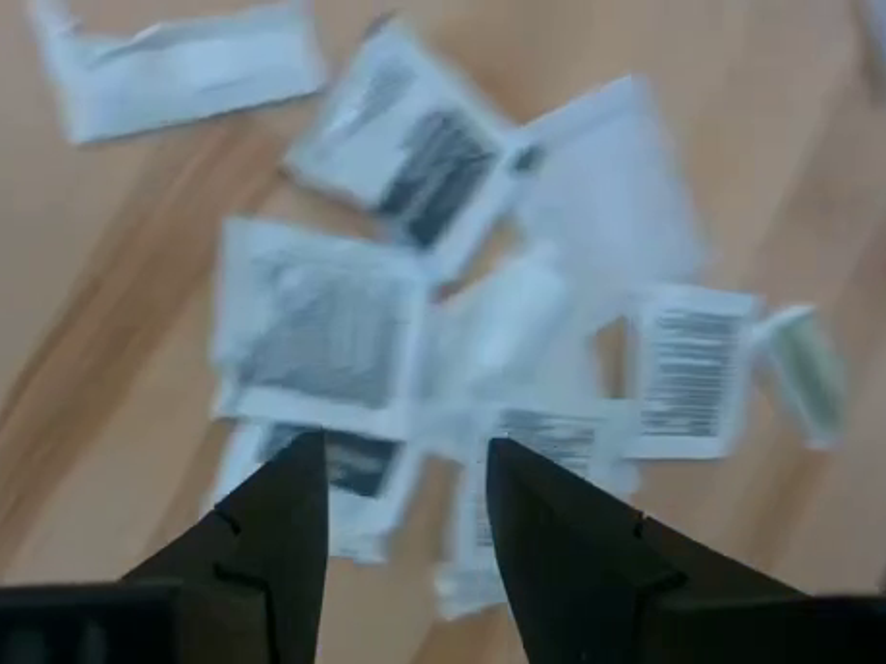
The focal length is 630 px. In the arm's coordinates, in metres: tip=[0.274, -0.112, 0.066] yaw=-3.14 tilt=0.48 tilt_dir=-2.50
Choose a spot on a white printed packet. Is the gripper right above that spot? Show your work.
White printed packet: pixel (412, 147)
Where the gripper would land: (312, 411)
Error right in the picture ≈ 0.026 m
Error up in the picture ≈ 0.069 m
Picture right, in the arm's axes = (cos(yaw), sin(yaw)) = (cos(-3.14), sin(-3.14)) = (-1.000, -0.002)
Picture up, in the arm's axes = (-sin(yaw), cos(yaw)) = (0.002, -1.000)
Move = error right × picture right + error up × picture up = 0.026 × (-1.000, -0.002) + 0.069 × (0.002, -1.000) = (-0.026, -0.069) m
Target = tip + move = (0.274, -0.112) + (-0.026, -0.069) = (0.248, -0.181) m
Length of the move = √((-0.026)² + (-0.069)²) = 0.074 m
Lined up (within 0.02 m)? 0.074 ≥ 0.02, so no
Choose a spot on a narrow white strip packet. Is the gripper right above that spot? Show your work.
Narrow white strip packet: pixel (605, 211)
Where the gripper would land: (312, 411)
Error right in the picture ≈ 0.090 m
Error up in the picture ≈ 0.056 m
Picture right, in the arm's axes = (cos(yaw), sin(yaw)) = (cos(-3.14), sin(-3.14)) = (-1.000, -0.002)
Picture up, in the arm's axes = (-sin(yaw), cos(yaw)) = (0.002, -1.000)
Move = error right × picture right + error up × picture up = 0.090 × (-1.000, -0.002) + 0.056 × (0.002, -1.000) = (-0.090, -0.056) m
Target = tip + move = (0.274, -0.112) + (-0.090, -0.056) = (0.184, -0.168) m
Length of the move = √((-0.090)² + (-0.056)²) = 0.106 m
Lined up (within 0.02 m)? 0.106 ≥ 0.02, so no
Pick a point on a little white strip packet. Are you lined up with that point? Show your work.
Little white strip packet: pixel (693, 321)
Where the gripper would land: (312, 411)
Error right in the picture ≈ 0.126 m
Error up in the picture ≈ 0.023 m
Picture right, in the arm's axes = (cos(yaw), sin(yaw)) = (cos(-3.14), sin(-3.14)) = (-1.000, -0.002)
Picture up, in the arm's axes = (-sin(yaw), cos(yaw)) = (0.002, -1.000)
Move = error right × picture right + error up × picture up = 0.126 × (-1.000, -0.002) + 0.023 × (0.002, -1.000) = (-0.126, -0.023) m
Target = tip + move = (0.274, -0.112) + (-0.126, -0.023) = (0.148, -0.135) m
Length of the move = √((-0.126)² + (-0.023)²) = 0.128 m
Lined up (within 0.02 m)? 0.128 ≥ 0.02, so no
